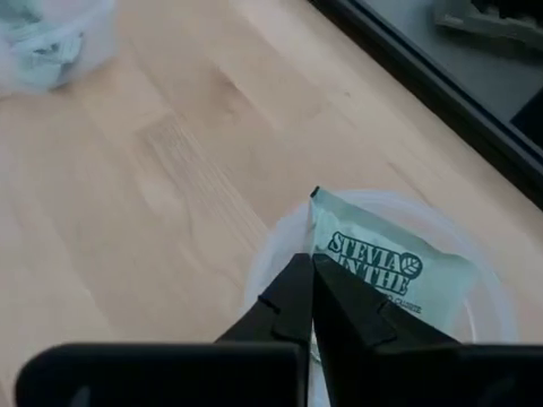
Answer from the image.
The z-distance from the camera to the spot at <502, 49> is 171.8 cm.
Measured from the camera, the farther of the spot at <144, 223> and the spot at <484, 61> is the spot at <484, 61>.
The z-distance from the camera to the spot at <396, 132> is 25.6 cm.
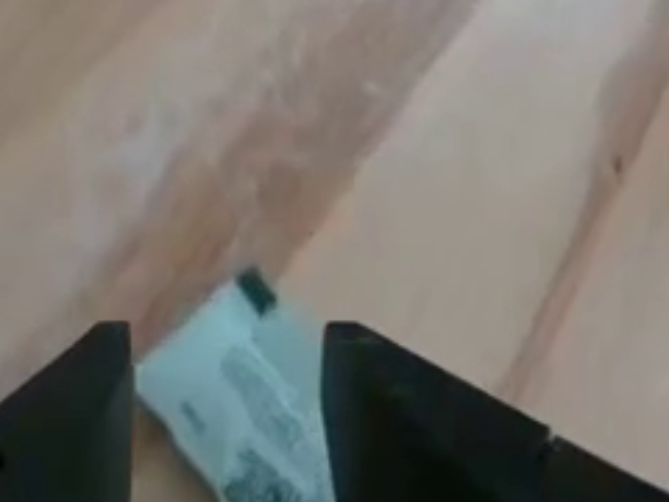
The z-distance from the camera to the spot at <257, 252> is 14.7 cm.
Measured from the camera, the farther of the spot at <464, 489> and the spot at <444, 34> is the spot at <444, 34>.
The z-distance from the camera to the spot at <372, 4> is 18.6 cm.
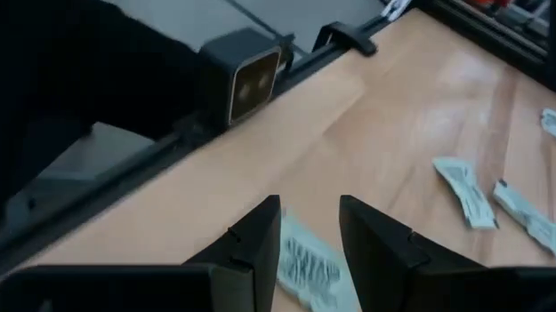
The z-distance from the camera to the spot at <218, 99> is 16.5 cm.
Measured from the camera, the farther of the spot at <239, 110> and the spot at <305, 58> is the spot at <305, 58>.
The z-distance from the camera to the spot at <326, 65> is 27.6 cm.
